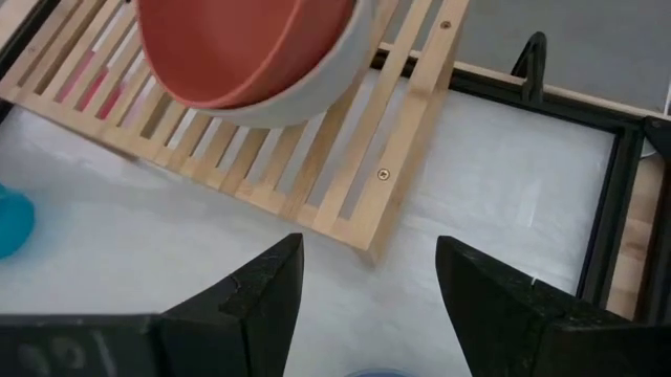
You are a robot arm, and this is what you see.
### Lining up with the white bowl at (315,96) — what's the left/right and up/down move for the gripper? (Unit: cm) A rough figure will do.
Left: 3 cm, up: 4 cm

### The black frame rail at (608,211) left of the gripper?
Nope

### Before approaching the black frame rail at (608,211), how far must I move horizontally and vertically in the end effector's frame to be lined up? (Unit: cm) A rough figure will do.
Right: 28 cm, down: 9 cm

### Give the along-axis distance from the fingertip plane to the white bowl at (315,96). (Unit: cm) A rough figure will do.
11 cm

